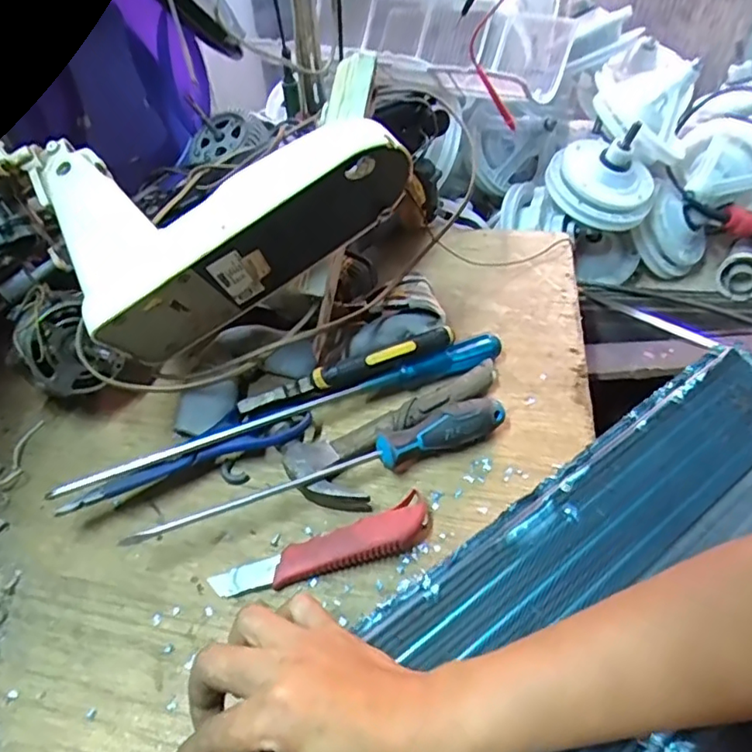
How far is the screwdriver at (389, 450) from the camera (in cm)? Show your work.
Edges: (132, 543), (489, 398)
Physical size parallel to the image plane ≈ 30.5 cm
Size in pixels = √((489 - 132)² + (543 - 398)²) = 385 px
Focal length ≈ 590 px
Depth = focal length × physical size / size in pixels = 590 × 30.5 / 385 = 46.7 cm
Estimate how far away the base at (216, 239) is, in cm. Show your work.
Edges: (45, 194), (410, 167)
Physical size parallel to the image plane ≈ 30.0 cm
Size in pixels = √((410 - 45)² + (194 - 167)²) = 366 px
Depth = focal length × physical size / size in pixels = 590 × 30.0 / 366 = 48.4 cm
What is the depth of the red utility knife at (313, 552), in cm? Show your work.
Edges: (219, 597), (429, 507)
Physical size parallel to the image plane ≈ 16.5 cm
Size in pixels = √((429 - 219)² + (597 - 507)²) = 228 px
Depth = focal length × physical size / size in pixels = 590 × 16.5 / 228 = 42.7 cm
